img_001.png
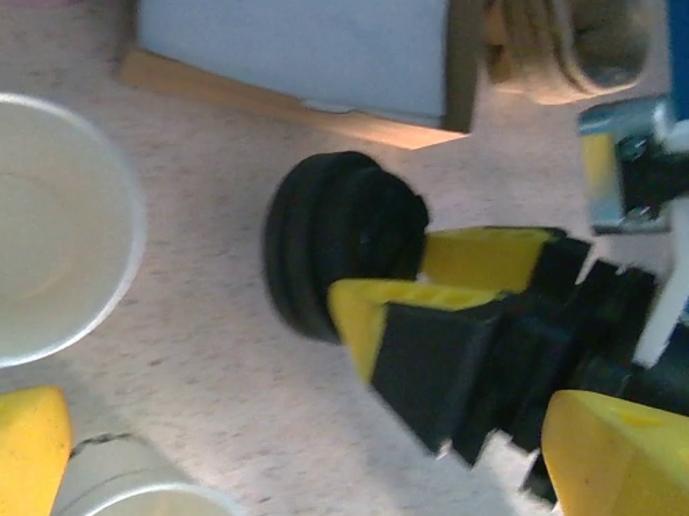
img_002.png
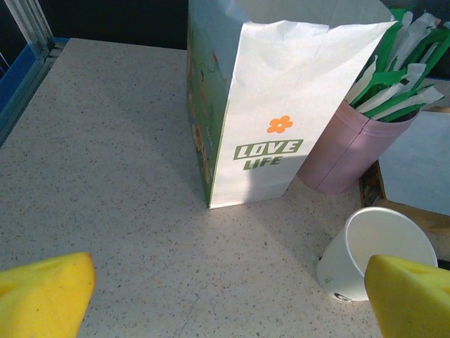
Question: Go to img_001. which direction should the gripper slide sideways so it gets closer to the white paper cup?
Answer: Left.

